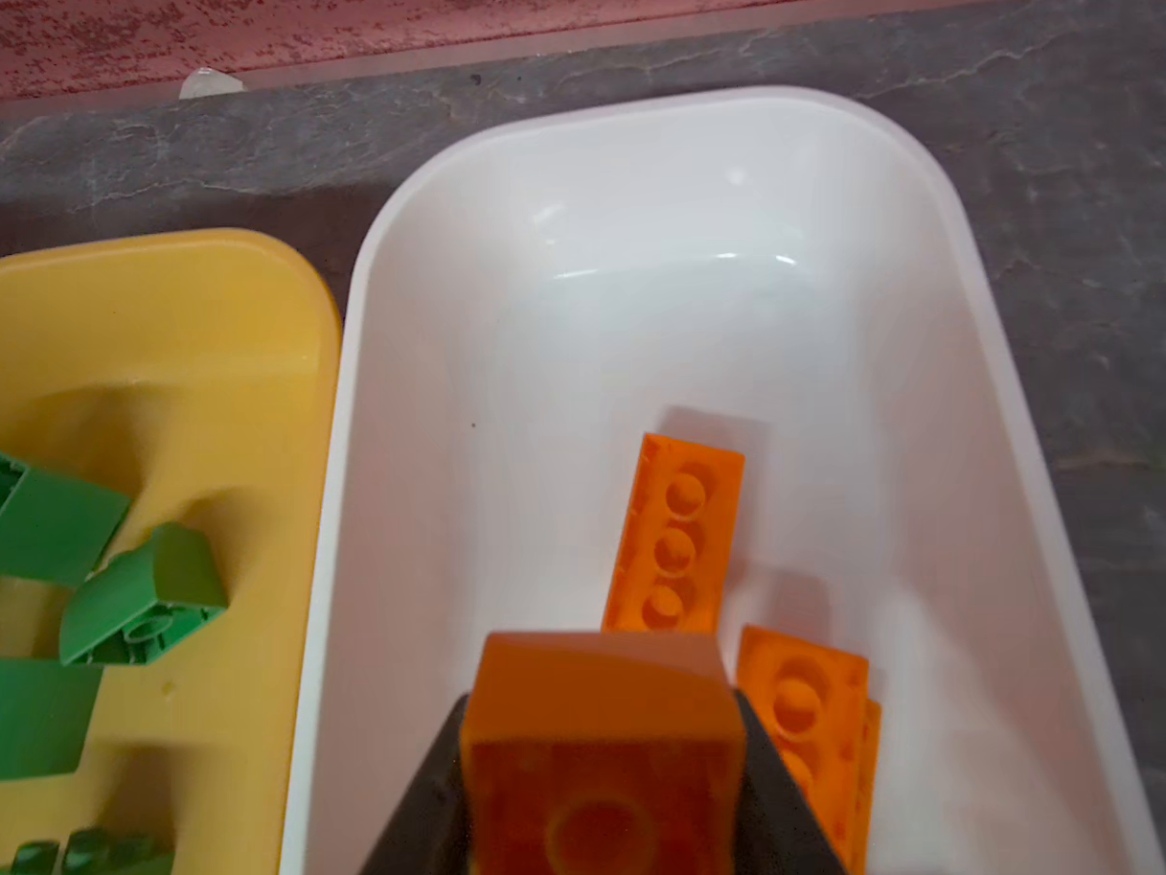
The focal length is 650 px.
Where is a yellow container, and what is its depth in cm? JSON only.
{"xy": [136, 362], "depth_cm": 24.7}
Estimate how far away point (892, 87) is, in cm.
26.0
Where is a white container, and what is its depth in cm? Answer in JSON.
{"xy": [705, 266], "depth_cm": 23.3}
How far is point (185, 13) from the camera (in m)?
0.320
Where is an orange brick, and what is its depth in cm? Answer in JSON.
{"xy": [686, 490], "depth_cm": 19.6}
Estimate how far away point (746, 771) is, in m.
0.073
